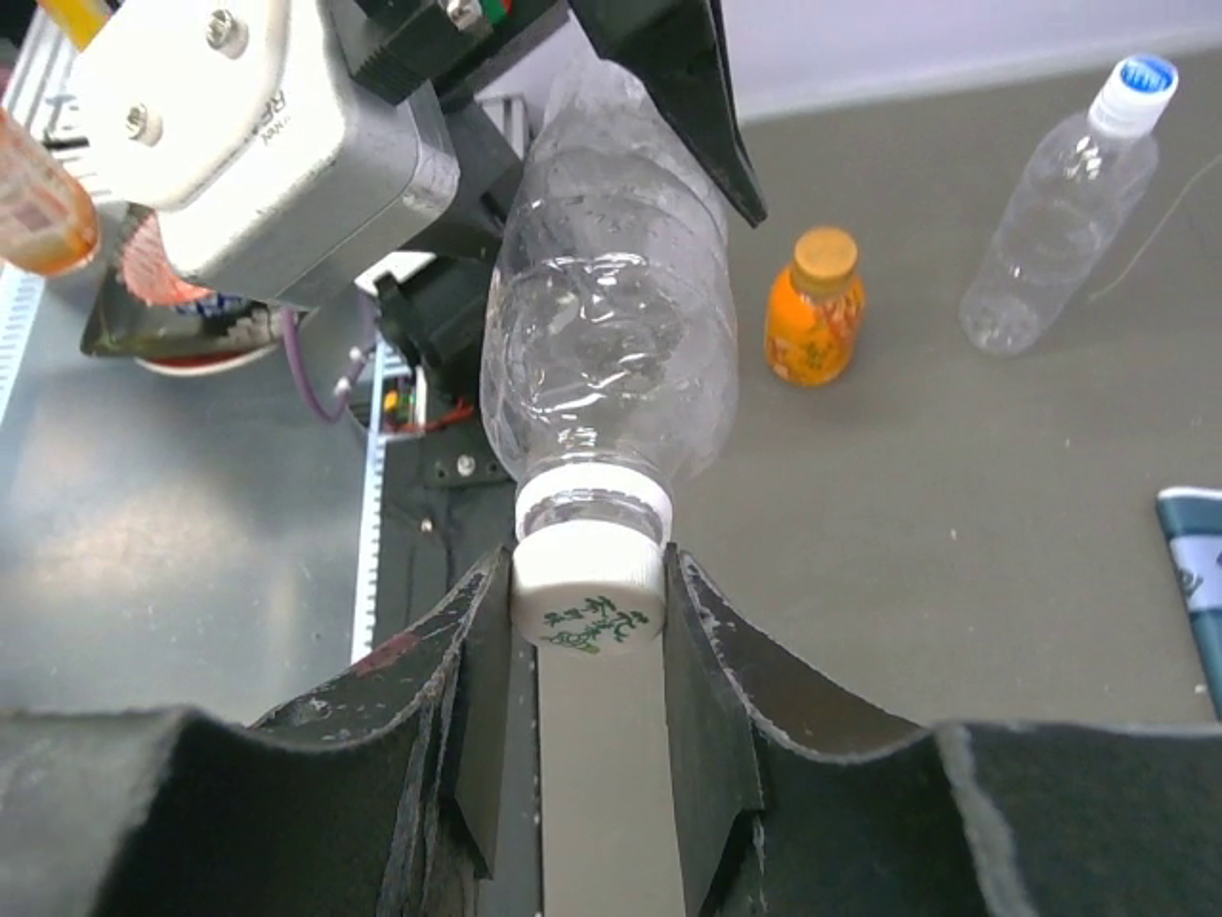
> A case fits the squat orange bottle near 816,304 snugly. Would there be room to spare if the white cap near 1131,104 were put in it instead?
yes
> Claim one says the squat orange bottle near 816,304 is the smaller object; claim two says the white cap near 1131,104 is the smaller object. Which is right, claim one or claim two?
claim two
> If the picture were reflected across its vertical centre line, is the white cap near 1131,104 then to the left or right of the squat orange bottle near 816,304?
left
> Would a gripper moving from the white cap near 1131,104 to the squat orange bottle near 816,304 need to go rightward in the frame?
no
